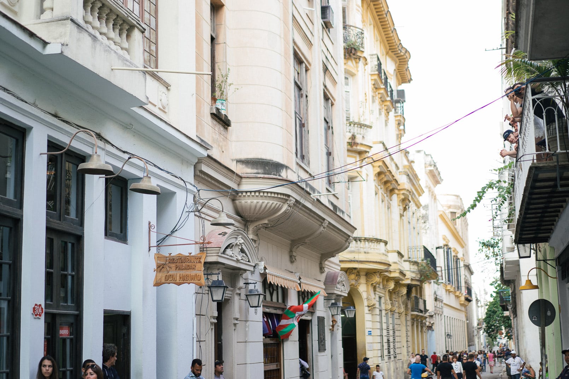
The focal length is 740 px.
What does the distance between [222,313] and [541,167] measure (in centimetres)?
656

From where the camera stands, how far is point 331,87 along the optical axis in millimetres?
21781

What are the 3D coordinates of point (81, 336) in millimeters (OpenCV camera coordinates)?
(-2558, 1845, 9336)

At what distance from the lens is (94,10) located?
9508mm

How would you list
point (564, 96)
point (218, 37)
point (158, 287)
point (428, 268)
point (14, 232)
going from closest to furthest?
point (14, 232) < point (564, 96) < point (158, 287) < point (218, 37) < point (428, 268)

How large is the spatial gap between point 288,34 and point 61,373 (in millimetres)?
9873

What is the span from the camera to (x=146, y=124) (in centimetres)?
1091

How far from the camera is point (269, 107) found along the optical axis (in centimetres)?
1516

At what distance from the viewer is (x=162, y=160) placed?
11773 mm

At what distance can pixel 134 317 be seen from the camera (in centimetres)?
1087

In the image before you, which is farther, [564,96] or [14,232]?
[564,96]

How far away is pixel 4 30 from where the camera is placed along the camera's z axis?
7.49 meters

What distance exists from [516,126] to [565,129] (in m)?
4.64

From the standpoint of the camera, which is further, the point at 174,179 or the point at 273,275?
the point at 273,275

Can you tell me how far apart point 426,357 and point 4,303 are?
29835 millimetres

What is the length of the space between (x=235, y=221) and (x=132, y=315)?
161 inches

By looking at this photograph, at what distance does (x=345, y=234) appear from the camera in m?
20.8

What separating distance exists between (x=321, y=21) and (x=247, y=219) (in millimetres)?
8067

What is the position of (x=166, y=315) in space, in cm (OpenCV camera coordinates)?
(-188, 201, 1180)

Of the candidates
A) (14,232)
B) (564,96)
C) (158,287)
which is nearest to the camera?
(14,232)

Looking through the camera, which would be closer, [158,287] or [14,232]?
[14,232]

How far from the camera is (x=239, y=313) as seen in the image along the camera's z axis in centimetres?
1437

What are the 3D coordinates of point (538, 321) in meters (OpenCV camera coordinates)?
(4.84, 2.51, 14.14)
